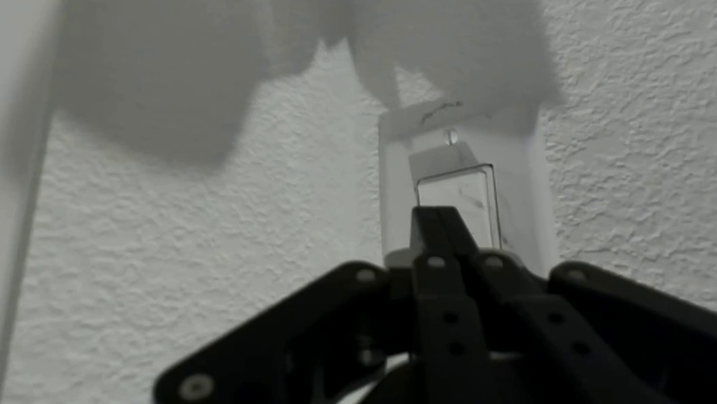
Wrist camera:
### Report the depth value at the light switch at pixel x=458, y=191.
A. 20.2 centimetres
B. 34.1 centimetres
A. 20.2 centimetres

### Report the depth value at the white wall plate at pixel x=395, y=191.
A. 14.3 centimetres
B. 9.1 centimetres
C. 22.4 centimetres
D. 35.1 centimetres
C. 22.4 centimetres

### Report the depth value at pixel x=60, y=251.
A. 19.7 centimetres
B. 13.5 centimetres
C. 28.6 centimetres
B. 13.5 centimetres

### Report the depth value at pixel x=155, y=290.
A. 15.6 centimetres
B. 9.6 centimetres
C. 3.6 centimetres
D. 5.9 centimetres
A. 15.6 centimetres

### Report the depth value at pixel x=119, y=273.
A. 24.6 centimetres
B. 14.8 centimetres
B. 14.8 centimetres

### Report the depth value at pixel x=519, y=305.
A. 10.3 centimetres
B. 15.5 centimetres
A. 10.3 centimetres

